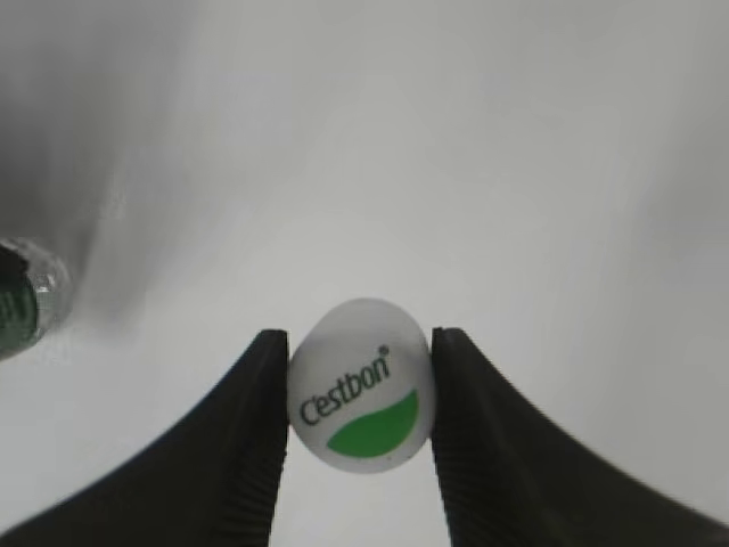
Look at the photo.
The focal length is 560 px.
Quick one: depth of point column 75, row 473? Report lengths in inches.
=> 12.4 inches
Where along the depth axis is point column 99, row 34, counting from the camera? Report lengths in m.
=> 0.267 meters
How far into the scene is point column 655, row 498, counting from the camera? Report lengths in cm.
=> 6.4 centimeters
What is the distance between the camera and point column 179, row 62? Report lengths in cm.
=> 26.5 centimeters
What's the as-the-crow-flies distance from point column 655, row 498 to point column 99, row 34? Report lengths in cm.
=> 28.9 centimeters
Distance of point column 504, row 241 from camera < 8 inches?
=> No
